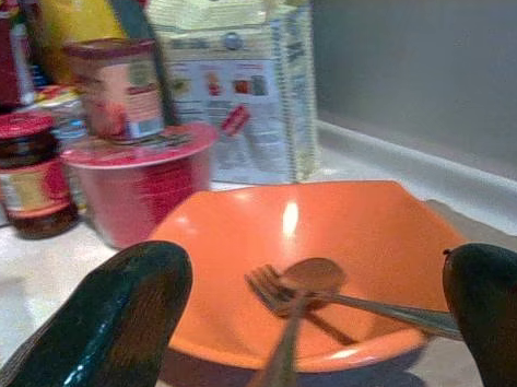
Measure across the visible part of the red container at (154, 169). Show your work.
Actual span ≈ 11.7 cm
Endpoints: (88, 202), (214, 141)
Span in pixels = √((214 - 88)² + (202 - 141)²) = 140 px
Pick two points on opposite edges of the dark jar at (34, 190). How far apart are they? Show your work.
Actual span ≈ 11.6 cm
Endpoints: (11, 114), (48, 236)
Span in pixels = √((48 - 11)² + (236 - 114)²) = 127 px
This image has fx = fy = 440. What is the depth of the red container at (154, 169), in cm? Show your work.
Distance from the camera = focal length · actual span / span in pixels = 440 · 11.7 / 140 = 36.8 cm
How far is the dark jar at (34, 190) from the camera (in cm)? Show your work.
Distance from the camera = focal length · actual span / span in pixels = 440 · 11.6 / 127 = 40.2 cm
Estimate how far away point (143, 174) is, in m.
0.349
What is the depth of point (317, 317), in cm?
27.8
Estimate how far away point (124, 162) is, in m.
0.343
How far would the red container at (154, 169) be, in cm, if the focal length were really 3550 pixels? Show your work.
Distance from the camera = focal length · actual span / span in pixels = 3550 · 11.7 / 140 = 296.7 cm
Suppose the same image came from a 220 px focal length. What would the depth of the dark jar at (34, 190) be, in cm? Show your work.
Distance from the camera = focal length · actual span / span in pixels = 220 · 11.6 / 127 = 20.1 cm
